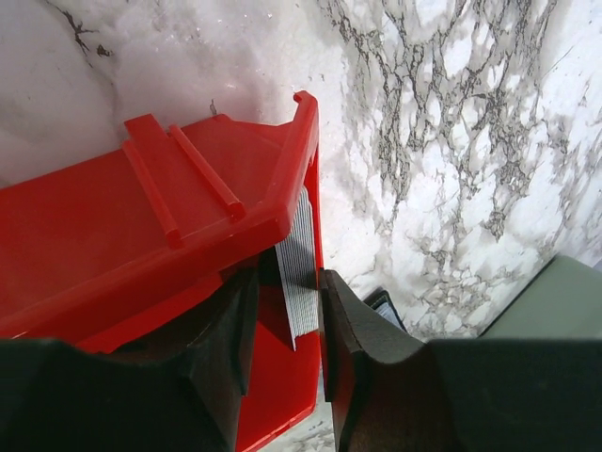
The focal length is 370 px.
extra depth of the spot at [502, 163] over the spot at [275, 65]: 0.15 metres
sensor-to-spot at [134, 86] distance: 0.12 metres
deeper of the spot at [275, 50] and the spot at [213, 254]: the spot at [275, 50]
spatial distance the spot at [275, 65] to the spot at [117, 126]: 0.06 metres
the spot at [110, 118] z-depth: 0.13 metres
